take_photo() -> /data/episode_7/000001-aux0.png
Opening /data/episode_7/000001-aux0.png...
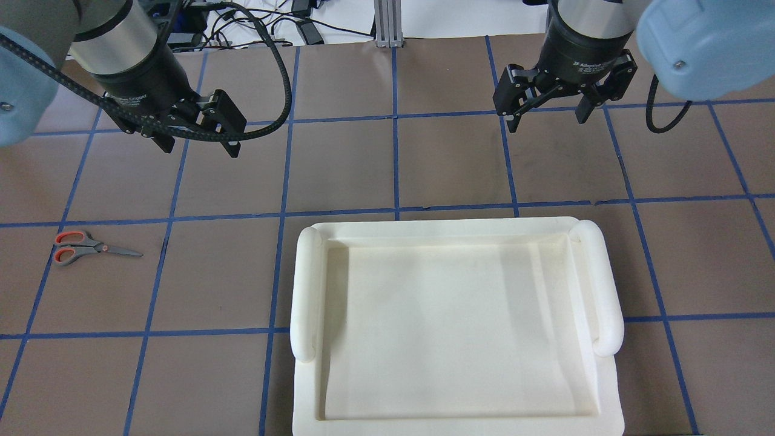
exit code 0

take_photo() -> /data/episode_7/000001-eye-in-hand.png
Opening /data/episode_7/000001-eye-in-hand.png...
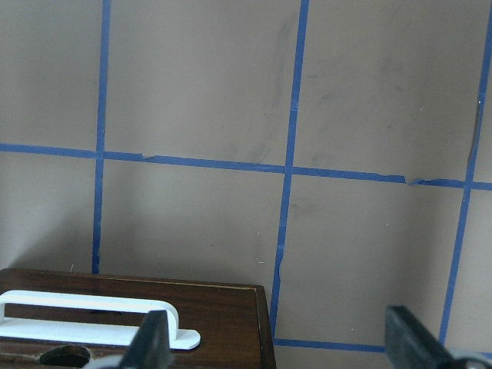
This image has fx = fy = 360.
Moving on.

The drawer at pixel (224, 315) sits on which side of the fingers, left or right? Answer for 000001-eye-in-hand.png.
Left, no doubt.
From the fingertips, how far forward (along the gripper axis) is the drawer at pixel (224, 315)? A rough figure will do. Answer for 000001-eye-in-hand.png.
Close to 22 cm.
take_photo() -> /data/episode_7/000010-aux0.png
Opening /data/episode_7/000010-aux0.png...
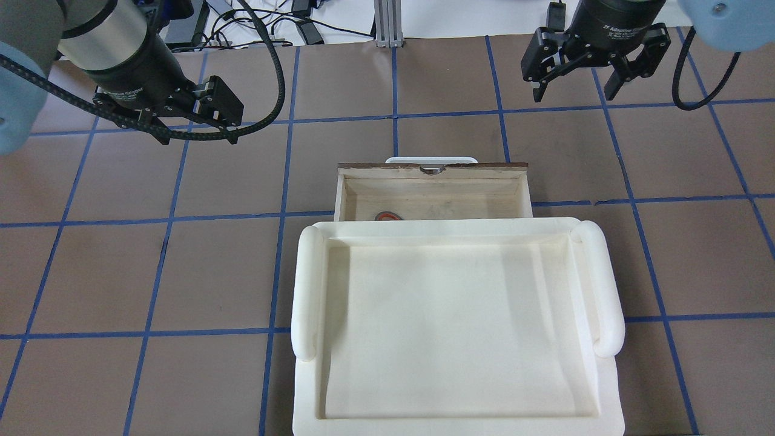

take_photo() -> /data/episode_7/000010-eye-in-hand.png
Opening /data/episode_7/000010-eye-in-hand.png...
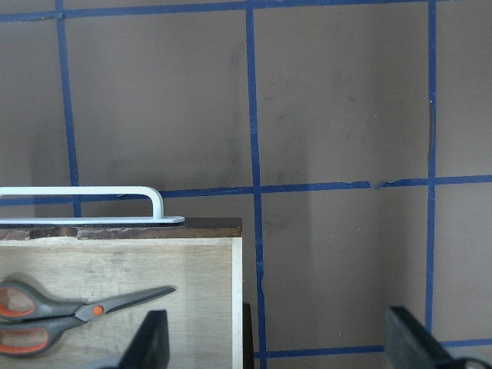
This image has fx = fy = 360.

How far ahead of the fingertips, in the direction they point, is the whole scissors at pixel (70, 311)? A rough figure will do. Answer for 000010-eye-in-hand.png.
20 cm from the fingertips.
